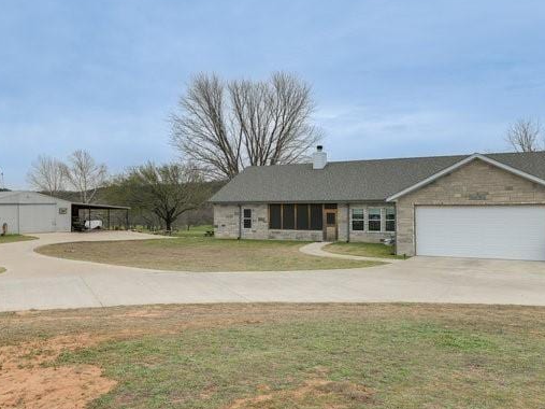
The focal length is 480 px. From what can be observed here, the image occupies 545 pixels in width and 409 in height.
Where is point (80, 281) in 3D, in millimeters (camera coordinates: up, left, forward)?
(-2055, 5143, 12677)

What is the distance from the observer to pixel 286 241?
28327 millimetres

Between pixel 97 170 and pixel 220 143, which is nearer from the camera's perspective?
pixel 220 143

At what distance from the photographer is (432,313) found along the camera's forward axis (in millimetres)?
8803

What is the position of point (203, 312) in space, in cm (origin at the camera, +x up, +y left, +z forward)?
(-196, 125, 874)

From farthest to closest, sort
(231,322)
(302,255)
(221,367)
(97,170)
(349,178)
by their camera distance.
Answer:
1. (97,170)
2. (349,178)
3. (302,255)
4. (231,322)
5. (221,367)

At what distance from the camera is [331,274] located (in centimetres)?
1463

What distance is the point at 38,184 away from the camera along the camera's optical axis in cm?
6692

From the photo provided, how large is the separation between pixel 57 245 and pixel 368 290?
19875 millimetres

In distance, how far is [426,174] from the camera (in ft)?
92.0

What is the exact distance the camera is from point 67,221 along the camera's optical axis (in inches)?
1508

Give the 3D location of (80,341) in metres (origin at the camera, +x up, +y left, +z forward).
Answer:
(-1.81, 2.54, 6.28)

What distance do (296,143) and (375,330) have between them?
135ft

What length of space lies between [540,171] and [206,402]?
2284 centimetres

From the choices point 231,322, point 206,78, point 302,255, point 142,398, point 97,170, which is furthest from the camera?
point 97,170

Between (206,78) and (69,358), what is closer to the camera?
(69,358)

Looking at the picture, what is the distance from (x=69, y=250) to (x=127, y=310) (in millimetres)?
16414

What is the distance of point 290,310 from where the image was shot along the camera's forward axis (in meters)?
9.06

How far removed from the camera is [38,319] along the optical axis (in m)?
8.01

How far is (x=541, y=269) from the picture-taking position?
16435mm

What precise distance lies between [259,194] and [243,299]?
19786 millimetres

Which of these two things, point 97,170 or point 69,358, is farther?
point 97,170

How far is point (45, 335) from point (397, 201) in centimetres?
1693
